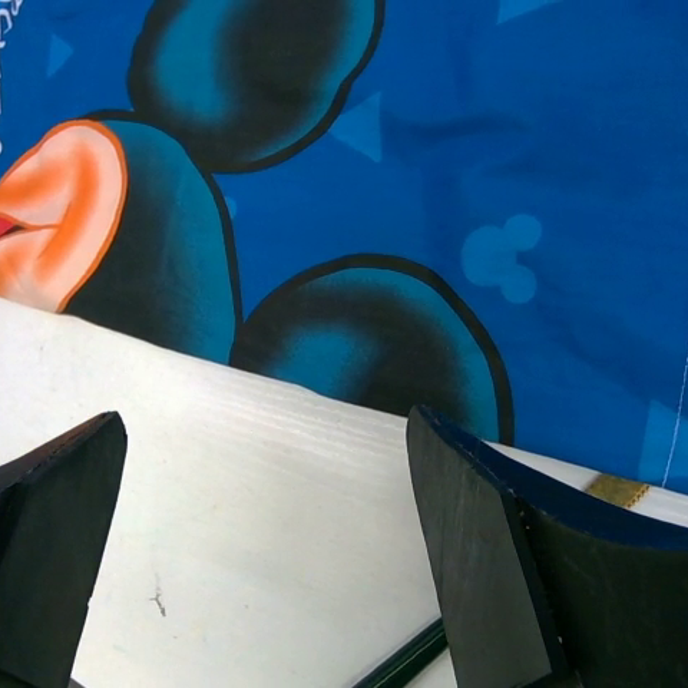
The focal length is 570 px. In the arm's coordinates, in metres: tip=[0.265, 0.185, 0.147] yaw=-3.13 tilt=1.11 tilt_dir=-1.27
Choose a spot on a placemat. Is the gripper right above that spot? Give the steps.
Placemat: pixel (397, 144)
Where the gripper would land: (409, 427)
Gap right in the picture ≈ 0.004 m
Gap up in the picture ≈ 0.130 m
Picture right, in the arm's axes = (cos(yaw), sin(yaw)) = (cos(-3.13), sin(-3.13)) = (-1.000, -0.012)
Picture up, in the arm's axes = (-sin(yaw), cos(yaw)) = (0.012, -1.000)
Move = gap right · picture right + gap up · picture up = 0.004 · (-1.000, -0.012) + 0.130 · (0.012, -1.000) = (-0.002, -0.130) m
New position = tip + move = (0.265, 0.185) + (-0.002, -0.130) = (0.263, 0.055) m
Length of the move = √((-0.002)² + (-0.130)²) = 0.130 m
Lined up (within 0.02 m)? 0.130 ≥ 0.02, so no
